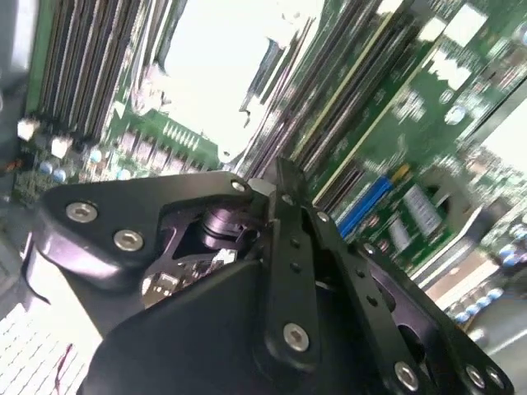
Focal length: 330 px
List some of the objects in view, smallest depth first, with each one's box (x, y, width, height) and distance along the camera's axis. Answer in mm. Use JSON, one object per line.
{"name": "green circuit board", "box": [238, 0, 195, 174], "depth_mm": 150}
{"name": "green circuit board", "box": [347, 165, 108, 110], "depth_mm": 151}
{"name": "green circuit board", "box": [311, 1, 216, 217], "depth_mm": 160}
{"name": "green circuit board", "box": [14, 0, 209, 204], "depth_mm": 173}
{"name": "blue capacitor", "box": [511, 225, 16, 15], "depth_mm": 195}
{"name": "blue capacitor", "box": [498, 244, 19, 15], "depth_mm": 198}
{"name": "blue capacitor", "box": [502, 253, 19, 14], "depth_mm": 199}
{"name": "blue capacitor", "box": [89, 149, 13, 14], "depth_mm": 200}
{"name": "blue capacitor", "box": [39, 161, 15, 13], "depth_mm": 204}
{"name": "blue capacitor", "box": [116, 169, 16, 11], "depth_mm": 206}
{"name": "blue capacitor", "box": [53, 168, 15, 16], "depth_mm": 207}
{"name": "blue capacitor", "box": [487, 287, 17, 13], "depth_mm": 213}
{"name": "blue capacitor", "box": [476, 295, 16, 14], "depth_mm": 217}
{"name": "blue capacitor", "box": [465, 304, 16, 11], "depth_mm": 222}
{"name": "blue capacitor", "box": [454, 312, 16, 11], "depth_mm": 226}

